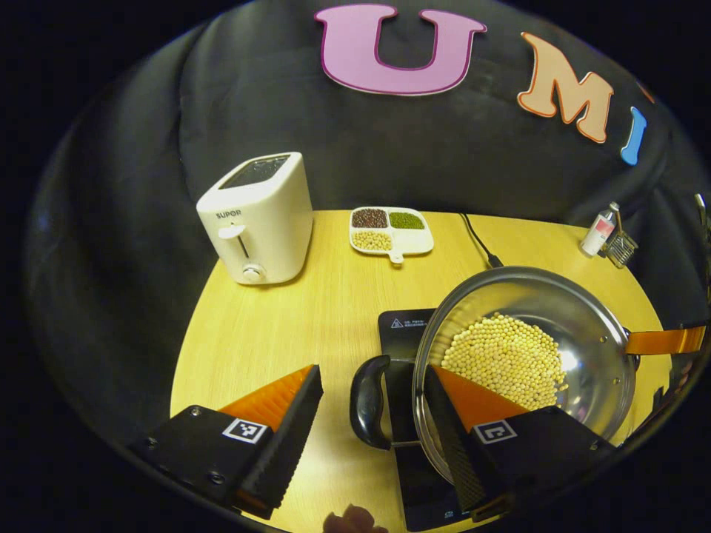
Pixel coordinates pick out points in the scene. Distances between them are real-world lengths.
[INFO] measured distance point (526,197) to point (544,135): 20.1 cm.
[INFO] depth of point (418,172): 44.4 cm.
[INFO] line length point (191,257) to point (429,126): 58.9 cm.
